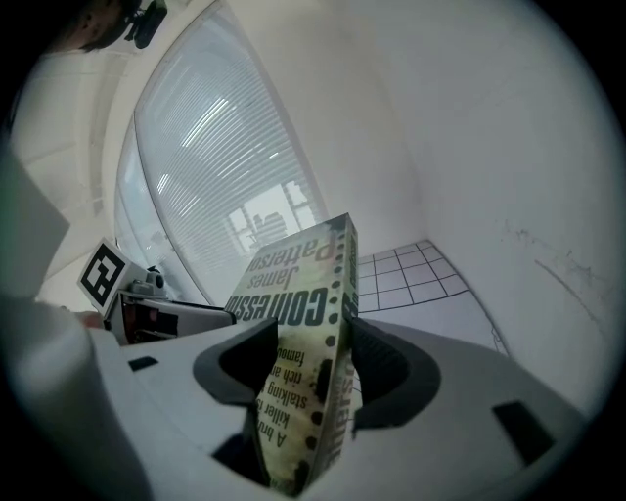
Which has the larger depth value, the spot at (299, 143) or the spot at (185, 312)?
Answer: The spot at (299, 143).
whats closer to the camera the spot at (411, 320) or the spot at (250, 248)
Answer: The spot at (411, 320).
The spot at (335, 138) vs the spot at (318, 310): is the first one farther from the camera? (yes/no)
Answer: Yes.
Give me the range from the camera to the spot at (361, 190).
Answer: 38.3 centimetres.
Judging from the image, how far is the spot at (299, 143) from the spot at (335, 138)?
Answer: 10.2 centimetres.
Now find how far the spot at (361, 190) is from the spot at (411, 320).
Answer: 33.4 centimetres.
